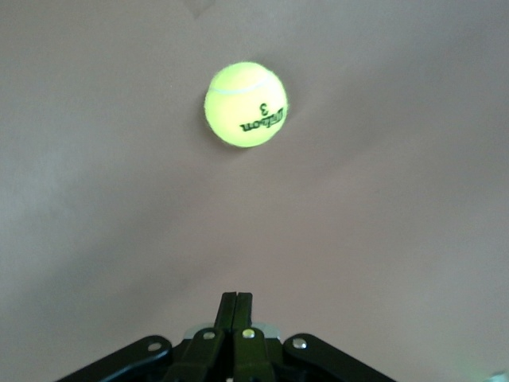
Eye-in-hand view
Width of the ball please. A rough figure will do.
Around 7 centimetres.

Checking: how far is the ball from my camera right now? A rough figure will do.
Around 23 centimetres.

